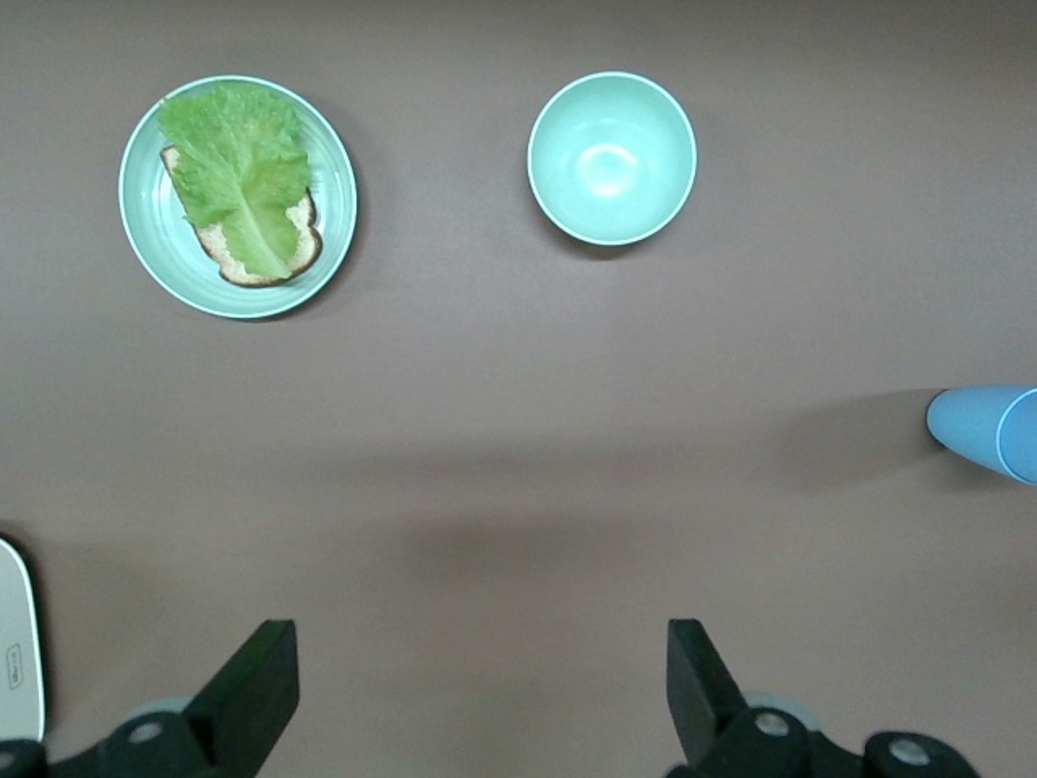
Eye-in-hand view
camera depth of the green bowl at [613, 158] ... 53.7 centimetres.
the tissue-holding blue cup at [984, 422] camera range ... 49.7 centimetres.
